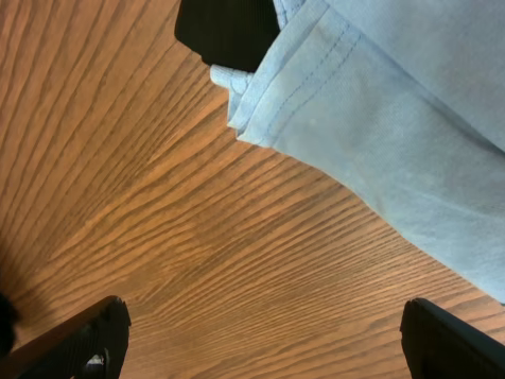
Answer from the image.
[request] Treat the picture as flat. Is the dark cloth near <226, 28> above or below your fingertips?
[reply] Above.
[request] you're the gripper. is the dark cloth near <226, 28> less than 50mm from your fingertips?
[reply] No.
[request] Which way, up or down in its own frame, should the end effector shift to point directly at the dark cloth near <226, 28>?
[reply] Up.
